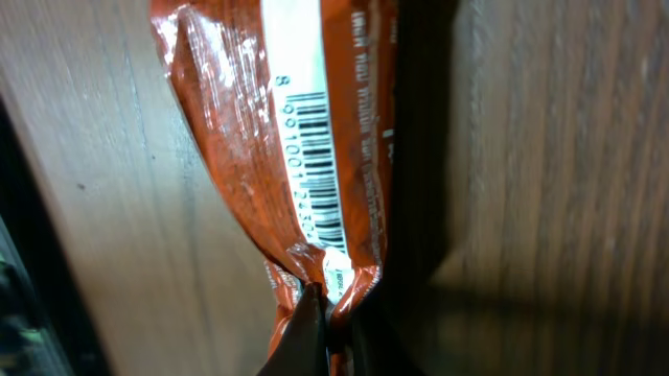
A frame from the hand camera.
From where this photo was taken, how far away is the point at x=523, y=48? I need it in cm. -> 6.0 centimeters
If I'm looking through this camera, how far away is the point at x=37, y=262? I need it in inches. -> 8.0 inches
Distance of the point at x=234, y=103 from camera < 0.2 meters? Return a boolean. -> true
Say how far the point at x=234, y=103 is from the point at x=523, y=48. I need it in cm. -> 5.5 centimeters
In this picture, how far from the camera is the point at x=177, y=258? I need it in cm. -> 14.2 centimeters
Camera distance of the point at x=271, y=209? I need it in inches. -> 2.9 inches
